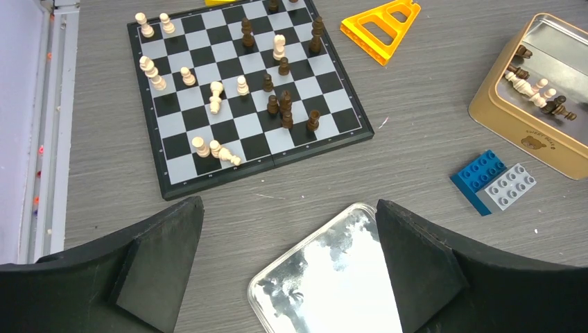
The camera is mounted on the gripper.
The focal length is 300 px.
If the silver tray seen at (x=321, y=291) stays put, which way does the blue brick seen at (x=485, y=169) go to reach it, right or left?
[1] left
[2] right
1
Relative to the orange block seen at (x=378, y=15), is the gripper on the left side?
[1] No
[2] Yes
2
Horizontal position check: is the board seen at (x=202, y=48) right or left of the silver tray seen at (x=321, y=291) in the image?
[1] left
[2] right
1
The silver tray seen at (x=321, y=291) remains still. In the picture, must the orange block seen at (x=378, y=15) travel down or up to get to it?
[1] up
[2] down
2
